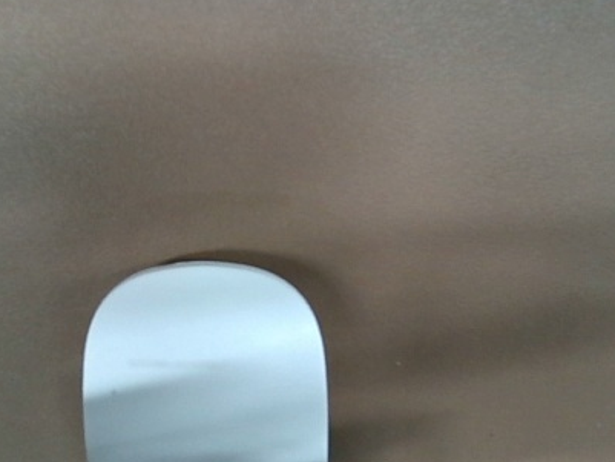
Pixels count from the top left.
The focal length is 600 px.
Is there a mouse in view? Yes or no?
Yes.

